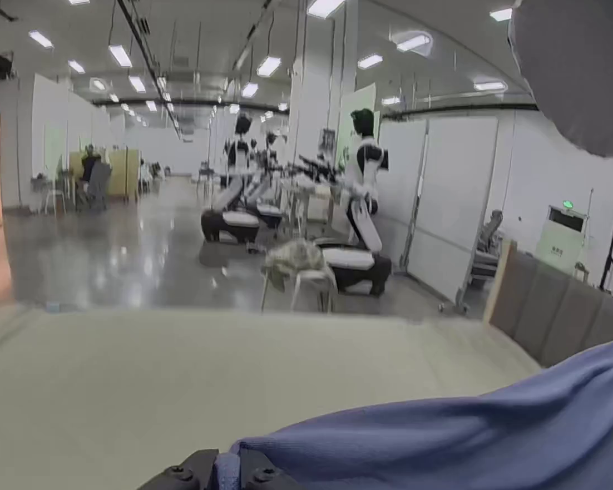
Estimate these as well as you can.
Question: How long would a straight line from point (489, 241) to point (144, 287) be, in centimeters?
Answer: around 547.4 cm

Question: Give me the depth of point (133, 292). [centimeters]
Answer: around 216.1 cm

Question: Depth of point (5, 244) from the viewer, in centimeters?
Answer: around 296.0 cm

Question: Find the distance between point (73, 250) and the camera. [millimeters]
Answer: around 3029 mm

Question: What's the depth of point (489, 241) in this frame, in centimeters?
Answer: around 522.4 cm

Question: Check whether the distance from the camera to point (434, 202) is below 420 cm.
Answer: yes

